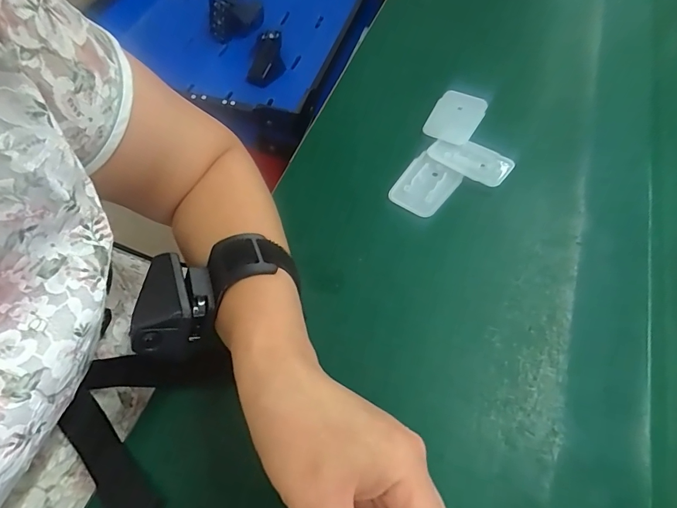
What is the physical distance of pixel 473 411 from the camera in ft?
0.832

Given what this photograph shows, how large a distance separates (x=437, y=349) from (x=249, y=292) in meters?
0.137

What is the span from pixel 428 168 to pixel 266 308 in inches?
8.24

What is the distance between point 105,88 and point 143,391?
0.212 meters

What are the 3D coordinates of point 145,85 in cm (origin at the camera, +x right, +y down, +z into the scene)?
(-11.8, -10.3, 25.0)

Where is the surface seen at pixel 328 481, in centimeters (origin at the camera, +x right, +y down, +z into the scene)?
(-0.4, 9.0, 16.2)

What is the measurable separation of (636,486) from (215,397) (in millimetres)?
252

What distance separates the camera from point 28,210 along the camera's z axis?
17.6 centimetres

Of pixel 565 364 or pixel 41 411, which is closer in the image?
pixel 41 411

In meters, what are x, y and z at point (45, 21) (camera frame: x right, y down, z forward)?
(-0.129, -0.102, 0.180)

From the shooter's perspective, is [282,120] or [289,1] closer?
[282,120]

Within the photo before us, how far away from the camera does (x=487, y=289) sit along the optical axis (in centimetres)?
29.6

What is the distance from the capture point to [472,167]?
0.348 metres

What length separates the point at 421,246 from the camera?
0.319 metres

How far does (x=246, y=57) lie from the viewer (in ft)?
2.375

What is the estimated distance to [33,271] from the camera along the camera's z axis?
193mm

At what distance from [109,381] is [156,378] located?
33mm

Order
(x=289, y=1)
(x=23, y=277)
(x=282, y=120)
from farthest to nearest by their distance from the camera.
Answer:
(x=289, y=1), (x=282, y=120), (x=23, y=277)

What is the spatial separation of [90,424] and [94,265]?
4.78 inches

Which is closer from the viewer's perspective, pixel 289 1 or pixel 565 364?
pixel 565 364

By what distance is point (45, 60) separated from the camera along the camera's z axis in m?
0.179

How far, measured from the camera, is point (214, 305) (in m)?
0.230

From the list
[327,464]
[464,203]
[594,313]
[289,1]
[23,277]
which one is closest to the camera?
[327,464]
